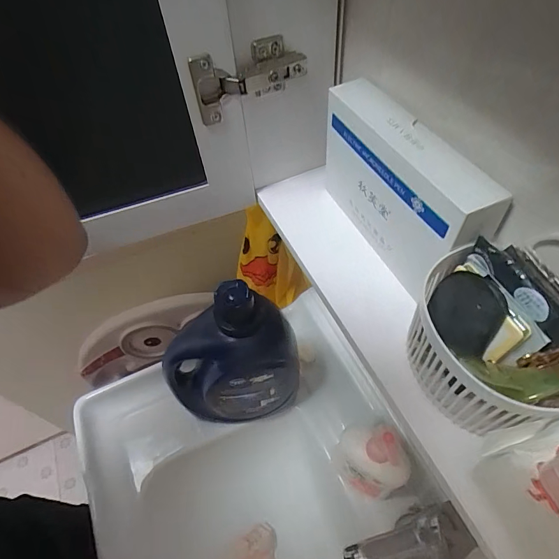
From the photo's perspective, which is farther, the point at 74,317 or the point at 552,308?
the point at 74,317

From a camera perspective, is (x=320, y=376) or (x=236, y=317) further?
(x=320, y=376)

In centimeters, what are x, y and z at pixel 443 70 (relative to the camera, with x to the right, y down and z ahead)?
(19.1, -24.3, 44.3)

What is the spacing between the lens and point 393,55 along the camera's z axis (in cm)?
38.7

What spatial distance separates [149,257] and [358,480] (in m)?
0.60

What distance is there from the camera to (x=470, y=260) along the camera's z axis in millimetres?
271

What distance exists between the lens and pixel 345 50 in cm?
38.2

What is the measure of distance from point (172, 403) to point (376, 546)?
0.37m

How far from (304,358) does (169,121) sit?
0.44m

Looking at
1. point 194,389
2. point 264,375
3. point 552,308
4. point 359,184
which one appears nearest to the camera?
point 552,308

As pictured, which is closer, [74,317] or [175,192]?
[175,192]

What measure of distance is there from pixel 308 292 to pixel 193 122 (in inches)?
15.56

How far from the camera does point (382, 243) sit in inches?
14.32

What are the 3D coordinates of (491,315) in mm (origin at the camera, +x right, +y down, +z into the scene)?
(138, 23, 249)

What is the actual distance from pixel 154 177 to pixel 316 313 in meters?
0.35

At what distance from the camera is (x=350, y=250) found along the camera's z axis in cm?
51.9

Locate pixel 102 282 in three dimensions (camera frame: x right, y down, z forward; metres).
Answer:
(-0.399, 0.006, 0.856)

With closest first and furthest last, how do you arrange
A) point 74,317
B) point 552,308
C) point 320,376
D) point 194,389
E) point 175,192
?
point 552,308, point 175,192, point 194,389, point 320,376, point 74,317

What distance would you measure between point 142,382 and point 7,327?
439 millimetres

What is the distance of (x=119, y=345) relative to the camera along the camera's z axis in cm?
75.7

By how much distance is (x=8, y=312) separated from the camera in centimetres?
83.8

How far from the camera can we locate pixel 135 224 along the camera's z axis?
422 mm

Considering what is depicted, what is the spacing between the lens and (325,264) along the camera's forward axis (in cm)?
53.9
